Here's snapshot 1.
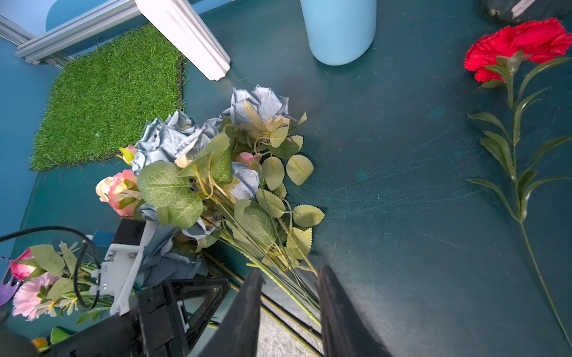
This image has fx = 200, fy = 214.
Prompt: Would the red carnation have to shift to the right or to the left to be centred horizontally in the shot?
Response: left

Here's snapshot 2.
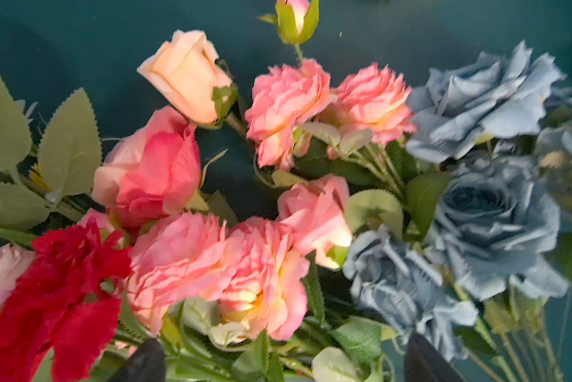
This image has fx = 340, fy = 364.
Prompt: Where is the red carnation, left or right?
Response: left

